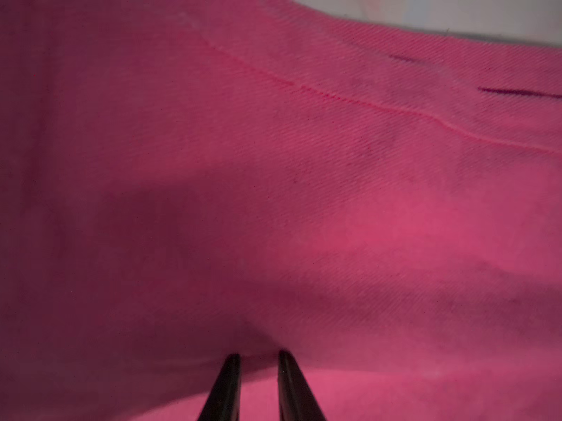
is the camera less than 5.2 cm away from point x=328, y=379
No.
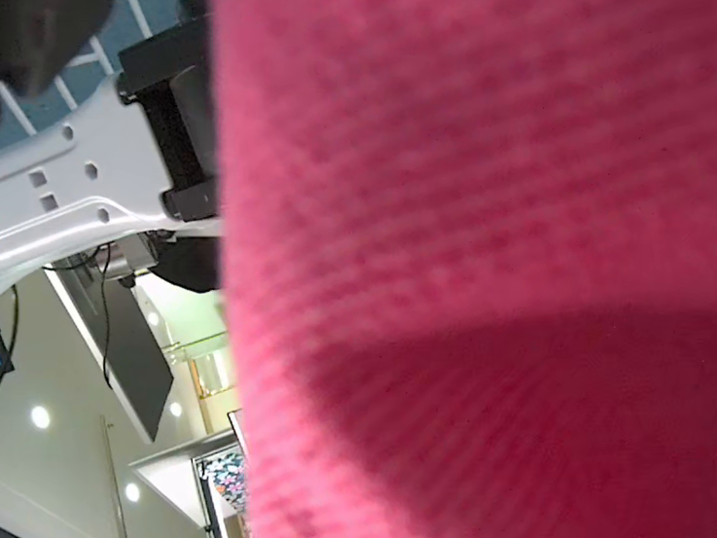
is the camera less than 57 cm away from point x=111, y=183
Yes.
